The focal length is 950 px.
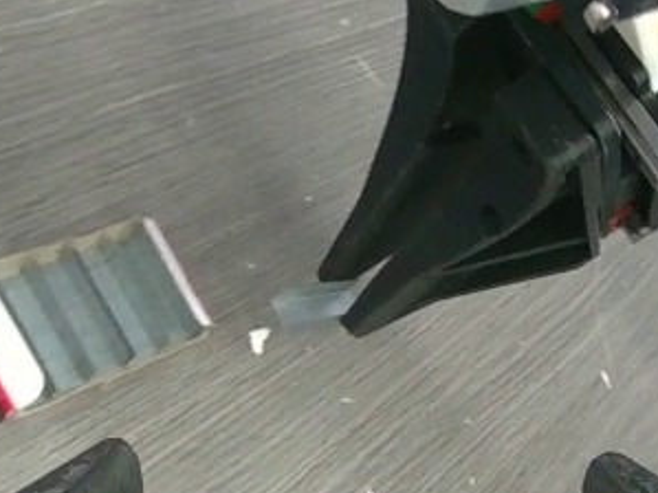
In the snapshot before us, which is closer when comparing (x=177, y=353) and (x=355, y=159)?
(x=177, y=353)

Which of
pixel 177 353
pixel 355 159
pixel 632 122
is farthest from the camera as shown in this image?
pixel 355 159

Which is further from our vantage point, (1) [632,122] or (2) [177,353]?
(2) [177,353]

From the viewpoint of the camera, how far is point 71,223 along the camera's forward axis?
11.44 inches

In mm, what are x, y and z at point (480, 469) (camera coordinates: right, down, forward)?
(57, 83, 346)

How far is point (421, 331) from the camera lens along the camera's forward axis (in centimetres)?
36.2

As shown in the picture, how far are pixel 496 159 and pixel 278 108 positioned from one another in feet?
0.540

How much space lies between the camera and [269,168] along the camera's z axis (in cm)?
35.3

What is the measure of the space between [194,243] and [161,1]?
100mm

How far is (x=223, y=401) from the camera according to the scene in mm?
292

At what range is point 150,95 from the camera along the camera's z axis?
0.335 metres

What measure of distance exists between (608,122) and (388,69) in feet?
0.784

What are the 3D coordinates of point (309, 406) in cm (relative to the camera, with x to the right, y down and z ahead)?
(-0.6, 5.3, 31.2)

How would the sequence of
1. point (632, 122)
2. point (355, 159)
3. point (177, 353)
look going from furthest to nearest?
point (355, 159) → point (177, 353) → point (632, 122)

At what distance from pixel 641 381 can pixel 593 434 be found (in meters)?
0.058

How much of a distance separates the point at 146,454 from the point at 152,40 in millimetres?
153

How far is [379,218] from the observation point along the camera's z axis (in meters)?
0.277

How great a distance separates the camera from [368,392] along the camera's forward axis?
33.1 cm

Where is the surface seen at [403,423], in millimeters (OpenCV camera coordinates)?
(27, 63, 334)

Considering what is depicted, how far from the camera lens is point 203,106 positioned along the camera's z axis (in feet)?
1.144

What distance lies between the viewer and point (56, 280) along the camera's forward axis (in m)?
0.270

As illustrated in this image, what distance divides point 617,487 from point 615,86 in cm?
10.5
